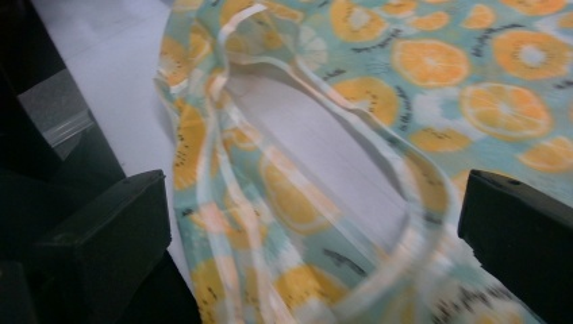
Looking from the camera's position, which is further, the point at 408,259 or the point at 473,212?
the point at 408,259

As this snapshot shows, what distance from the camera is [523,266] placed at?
0.222 ft

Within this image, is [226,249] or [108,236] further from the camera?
[226,249]

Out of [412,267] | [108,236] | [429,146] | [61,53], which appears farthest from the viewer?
[61,53]

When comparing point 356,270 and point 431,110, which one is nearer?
point 356,270

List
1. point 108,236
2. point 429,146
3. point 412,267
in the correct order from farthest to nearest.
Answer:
point 429,146
point 412,267
point 108,236

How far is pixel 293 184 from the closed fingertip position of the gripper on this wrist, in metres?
0.035

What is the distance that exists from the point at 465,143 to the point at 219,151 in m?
0.141

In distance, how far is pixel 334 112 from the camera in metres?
0.190

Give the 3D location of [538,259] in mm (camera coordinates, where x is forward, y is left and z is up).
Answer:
(64, -56, -21)

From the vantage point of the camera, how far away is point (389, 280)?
0.116 metres

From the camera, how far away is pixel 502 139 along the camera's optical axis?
0.537 feet

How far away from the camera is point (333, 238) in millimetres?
133

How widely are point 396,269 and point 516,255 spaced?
5.4 cm

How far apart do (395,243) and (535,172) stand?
8.3cm

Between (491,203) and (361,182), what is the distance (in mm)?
88

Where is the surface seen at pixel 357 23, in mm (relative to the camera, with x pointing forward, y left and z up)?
(221, -55, 106)

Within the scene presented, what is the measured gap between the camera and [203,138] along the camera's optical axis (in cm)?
16.5

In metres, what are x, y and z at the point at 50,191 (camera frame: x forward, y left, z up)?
(0.234, 0.189, -0.023)

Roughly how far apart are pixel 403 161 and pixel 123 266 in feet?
0.457

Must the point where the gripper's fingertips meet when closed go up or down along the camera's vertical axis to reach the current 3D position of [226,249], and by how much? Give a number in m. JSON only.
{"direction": "down", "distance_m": 0.029}

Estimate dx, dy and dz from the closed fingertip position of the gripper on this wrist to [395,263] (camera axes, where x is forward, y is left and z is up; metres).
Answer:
(0.008, -0.036, -0.034)

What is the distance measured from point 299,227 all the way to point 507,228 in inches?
3.43

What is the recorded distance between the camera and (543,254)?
6.3cm

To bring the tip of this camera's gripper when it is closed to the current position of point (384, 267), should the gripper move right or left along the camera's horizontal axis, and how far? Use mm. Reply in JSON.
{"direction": "right", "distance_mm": 32}

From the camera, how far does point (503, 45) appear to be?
0.204 metres

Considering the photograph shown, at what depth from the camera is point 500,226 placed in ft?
0.243
